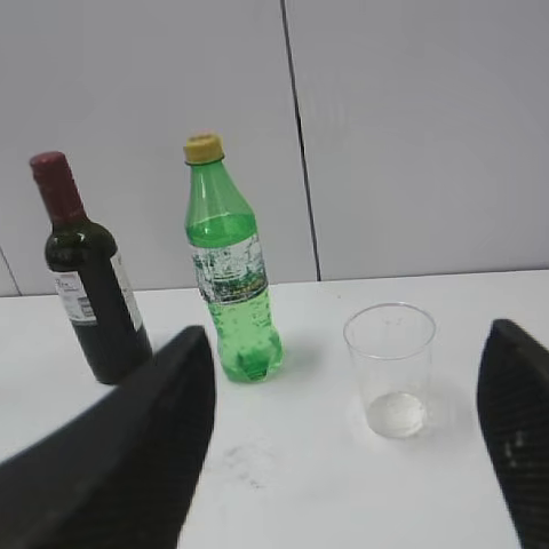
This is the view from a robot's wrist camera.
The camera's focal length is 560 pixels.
Prompt: Hand placement for shoving the bottle near (82, 256) toward the gripper: right or left side of it, from the camera's view?
Response: Left

Prompt: Which way should the camera turn, right or left, for the bottle near (82, 256) to still be visible after whatever is at the centre of the current view has left the frame?
Response: Left

Prompt: Swinging the camera to the right, is the cup near (388, 336) lost from view earlier or later than the middle of the current shot?
Response: Later

Prompt: Which side border of the image, left or right, has more space between it and the cup near (388, 336)?
Response: Left

